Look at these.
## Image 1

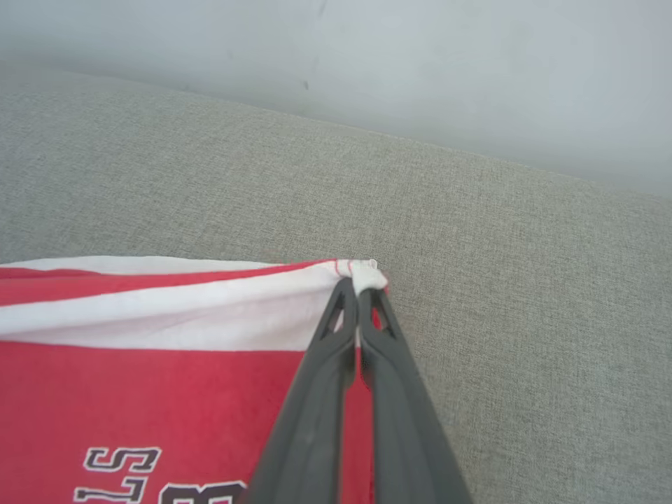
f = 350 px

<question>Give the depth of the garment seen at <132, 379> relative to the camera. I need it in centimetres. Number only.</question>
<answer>16.4</answer>
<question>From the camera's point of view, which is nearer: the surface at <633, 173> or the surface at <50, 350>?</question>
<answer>surface at <50, 350></answer>
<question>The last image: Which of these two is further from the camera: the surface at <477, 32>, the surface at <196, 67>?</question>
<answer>surface at <196, 67></answer>
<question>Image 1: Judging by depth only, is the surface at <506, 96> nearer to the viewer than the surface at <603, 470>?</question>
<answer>No.</answer>
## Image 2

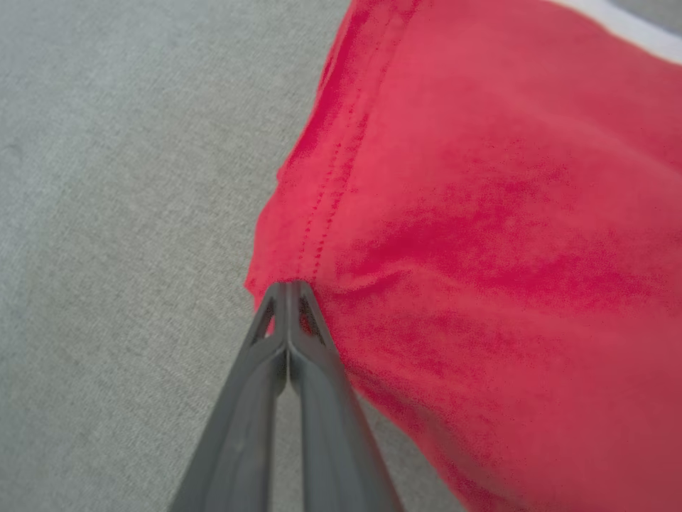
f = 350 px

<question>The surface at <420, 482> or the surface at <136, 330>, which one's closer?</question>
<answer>surface at <420, 482></answer>
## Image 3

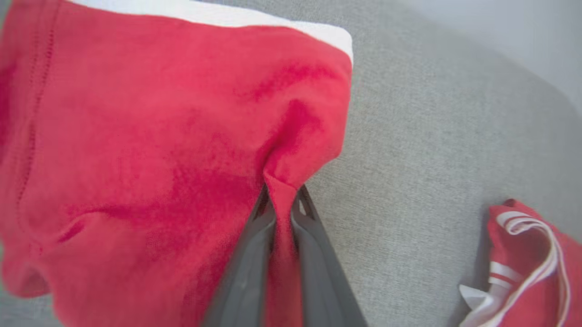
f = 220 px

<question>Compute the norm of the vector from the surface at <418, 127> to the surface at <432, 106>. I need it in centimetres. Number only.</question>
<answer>2.7</answer>
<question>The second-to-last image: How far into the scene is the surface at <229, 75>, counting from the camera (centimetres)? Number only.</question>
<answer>18.2</answer>
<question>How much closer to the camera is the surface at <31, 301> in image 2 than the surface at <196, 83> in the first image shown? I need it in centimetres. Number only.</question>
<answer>31.7</answer>
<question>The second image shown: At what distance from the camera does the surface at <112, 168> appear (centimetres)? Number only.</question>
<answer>16.9</answer>
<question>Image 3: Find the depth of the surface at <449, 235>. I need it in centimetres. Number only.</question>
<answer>18.1</answer>
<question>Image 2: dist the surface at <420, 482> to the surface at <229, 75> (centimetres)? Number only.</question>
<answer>20.4</answer>
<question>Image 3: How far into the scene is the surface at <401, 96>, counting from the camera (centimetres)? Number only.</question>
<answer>18.7</answer>
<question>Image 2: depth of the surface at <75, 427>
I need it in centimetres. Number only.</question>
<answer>13.2</answer>
